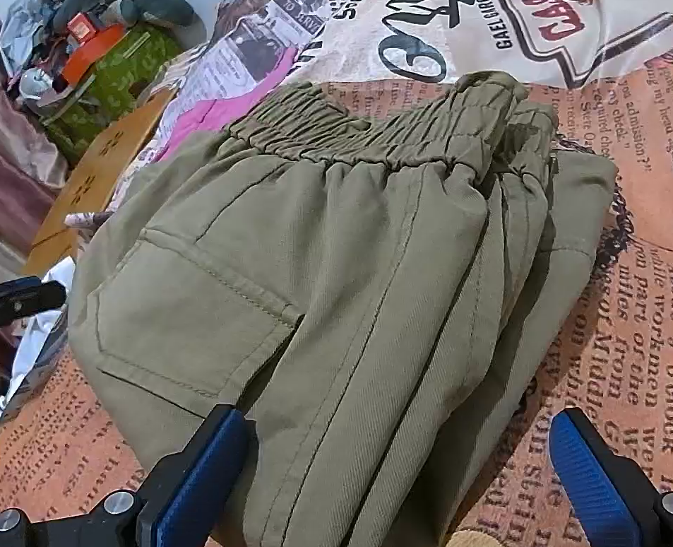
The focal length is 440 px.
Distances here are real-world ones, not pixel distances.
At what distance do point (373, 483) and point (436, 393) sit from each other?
0.093 ft

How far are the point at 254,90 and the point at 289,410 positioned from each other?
0.531 meters

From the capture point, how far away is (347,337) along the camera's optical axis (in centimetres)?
11.9

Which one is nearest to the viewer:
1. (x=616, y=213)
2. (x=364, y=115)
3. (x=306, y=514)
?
(x=306, y=514)

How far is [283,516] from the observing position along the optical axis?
95 millimetres

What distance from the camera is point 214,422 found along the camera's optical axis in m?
0.100

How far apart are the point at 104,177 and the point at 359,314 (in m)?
0.805

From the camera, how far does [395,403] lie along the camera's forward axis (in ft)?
0.345

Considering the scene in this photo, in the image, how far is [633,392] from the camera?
119 mm

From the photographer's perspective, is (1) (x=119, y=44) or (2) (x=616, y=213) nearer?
(2) (x=616, y=213)

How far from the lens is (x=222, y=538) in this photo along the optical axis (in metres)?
0.098

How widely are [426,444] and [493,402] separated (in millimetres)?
28

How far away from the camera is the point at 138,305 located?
144 millimetres

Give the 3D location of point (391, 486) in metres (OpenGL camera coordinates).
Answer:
(0.012, -0.051, -0.095)

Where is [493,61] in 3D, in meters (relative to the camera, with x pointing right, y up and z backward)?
(0.115, 0.166, -0.292)

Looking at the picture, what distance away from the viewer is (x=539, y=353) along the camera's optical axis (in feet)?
0.403

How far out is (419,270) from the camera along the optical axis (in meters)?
0.124

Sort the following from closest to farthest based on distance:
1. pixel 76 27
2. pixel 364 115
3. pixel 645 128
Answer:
1. pixel 645 128
2. pixel 364 115
3. pixel 76 27

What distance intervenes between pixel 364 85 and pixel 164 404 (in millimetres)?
284

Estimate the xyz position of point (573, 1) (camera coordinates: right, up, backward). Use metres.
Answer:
(0.194, 0.242, -0.283)

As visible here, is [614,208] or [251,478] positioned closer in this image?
[251,478]

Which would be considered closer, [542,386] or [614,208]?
[542,386]

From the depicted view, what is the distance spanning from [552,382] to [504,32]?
291 millimetres
